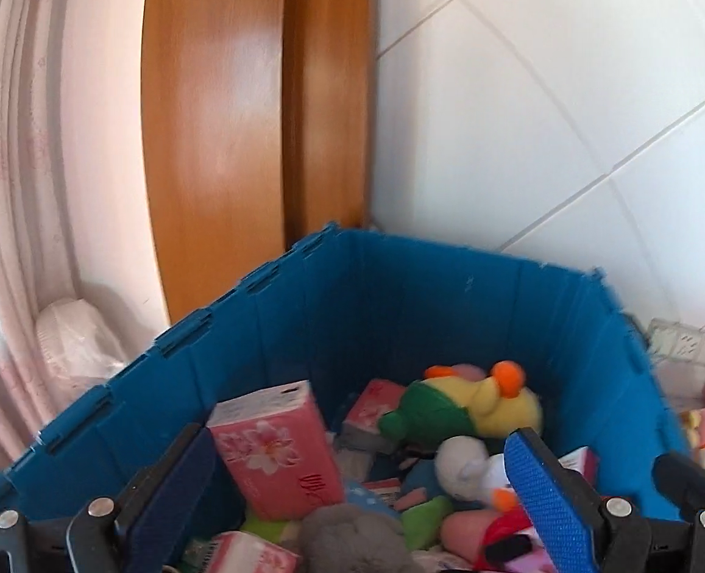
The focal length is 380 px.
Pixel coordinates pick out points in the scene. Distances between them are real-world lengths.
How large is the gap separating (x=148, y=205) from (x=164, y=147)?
0.123 meters

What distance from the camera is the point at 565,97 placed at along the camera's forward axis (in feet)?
1.647

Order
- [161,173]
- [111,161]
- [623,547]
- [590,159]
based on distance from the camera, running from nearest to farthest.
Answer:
1. [623,547]
2. [590,159]
3. [161,173]
4. [111,161]

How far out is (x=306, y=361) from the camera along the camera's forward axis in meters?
0.468

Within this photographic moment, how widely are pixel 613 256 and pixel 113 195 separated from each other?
1.193 metres

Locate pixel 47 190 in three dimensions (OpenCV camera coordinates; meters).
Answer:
(-0.907, -0.315, 0.818)

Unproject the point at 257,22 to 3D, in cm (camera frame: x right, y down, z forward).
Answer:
(-14.2, -40.2, 45.0)

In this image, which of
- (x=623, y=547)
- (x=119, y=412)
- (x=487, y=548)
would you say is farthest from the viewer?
(x=119, y=412)

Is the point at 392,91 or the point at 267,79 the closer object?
the point at 267,79

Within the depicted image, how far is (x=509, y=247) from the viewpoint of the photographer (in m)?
0.636

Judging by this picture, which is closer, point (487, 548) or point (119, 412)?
point (487, 548)

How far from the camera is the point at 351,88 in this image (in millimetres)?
506

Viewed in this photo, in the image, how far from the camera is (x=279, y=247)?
593 millimetres

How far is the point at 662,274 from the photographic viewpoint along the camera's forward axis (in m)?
0.551

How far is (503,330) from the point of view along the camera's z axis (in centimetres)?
51.6

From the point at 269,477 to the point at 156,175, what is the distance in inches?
22.54

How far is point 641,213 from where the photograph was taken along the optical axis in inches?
20.82

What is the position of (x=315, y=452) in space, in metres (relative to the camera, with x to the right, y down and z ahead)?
(-0.030, 0.132, 0.277)

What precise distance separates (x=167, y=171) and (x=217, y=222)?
14.1 cm

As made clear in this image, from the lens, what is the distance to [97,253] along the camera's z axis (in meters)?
0.961

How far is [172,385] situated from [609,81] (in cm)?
75.3

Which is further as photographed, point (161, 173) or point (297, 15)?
point (161, 173)

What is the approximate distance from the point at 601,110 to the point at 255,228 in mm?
629
